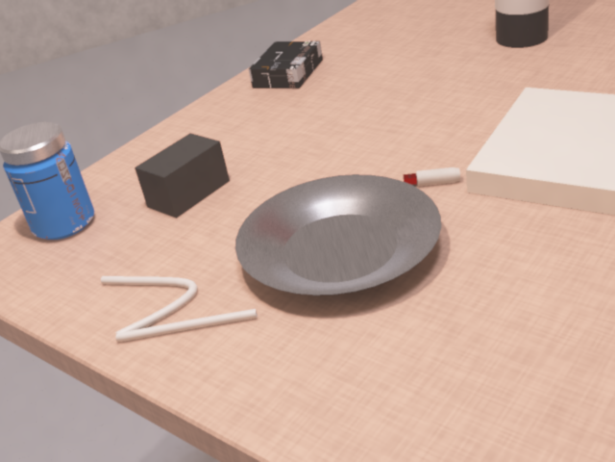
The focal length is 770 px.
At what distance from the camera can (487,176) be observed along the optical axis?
64.2cm

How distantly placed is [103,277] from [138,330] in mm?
84

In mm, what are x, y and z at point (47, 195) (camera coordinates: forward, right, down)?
(673, -227, -31)

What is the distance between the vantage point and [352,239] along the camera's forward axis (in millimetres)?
625

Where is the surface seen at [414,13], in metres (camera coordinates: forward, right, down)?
(1.041, 0.144, -0.292)

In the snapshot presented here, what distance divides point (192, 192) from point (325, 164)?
130mm

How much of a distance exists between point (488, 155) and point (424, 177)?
5.8 centimetres

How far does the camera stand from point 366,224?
639mm

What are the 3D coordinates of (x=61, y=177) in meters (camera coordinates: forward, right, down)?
(0.673, -0.215, -0.047)

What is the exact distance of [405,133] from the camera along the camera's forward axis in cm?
76.7

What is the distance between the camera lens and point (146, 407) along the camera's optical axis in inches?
20.81

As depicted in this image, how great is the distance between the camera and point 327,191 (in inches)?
26.37

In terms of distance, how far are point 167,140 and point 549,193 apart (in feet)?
1.364

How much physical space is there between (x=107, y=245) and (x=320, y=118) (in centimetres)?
27.2

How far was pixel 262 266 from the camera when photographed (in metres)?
0.597

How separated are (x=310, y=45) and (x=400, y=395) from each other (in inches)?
21.95

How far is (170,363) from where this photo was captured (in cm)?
54.3

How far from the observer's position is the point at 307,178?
725 mm
